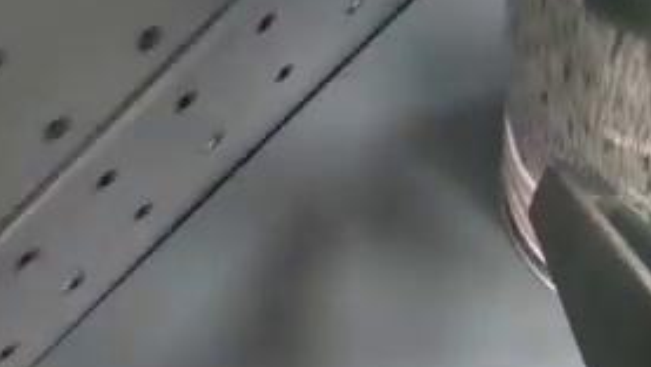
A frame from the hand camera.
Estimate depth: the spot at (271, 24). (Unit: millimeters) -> The camera is 175 mm from the spot at (271, 24).
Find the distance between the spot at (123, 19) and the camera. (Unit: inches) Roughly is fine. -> Roughly 5 in from the viewpoint.
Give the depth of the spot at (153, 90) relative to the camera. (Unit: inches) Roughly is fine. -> 6 in, roughly.
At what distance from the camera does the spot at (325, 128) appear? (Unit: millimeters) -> 210 mm or so.
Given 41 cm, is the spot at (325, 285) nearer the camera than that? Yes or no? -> yes
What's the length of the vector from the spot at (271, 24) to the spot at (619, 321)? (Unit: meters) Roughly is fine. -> About 0.10 m apart.
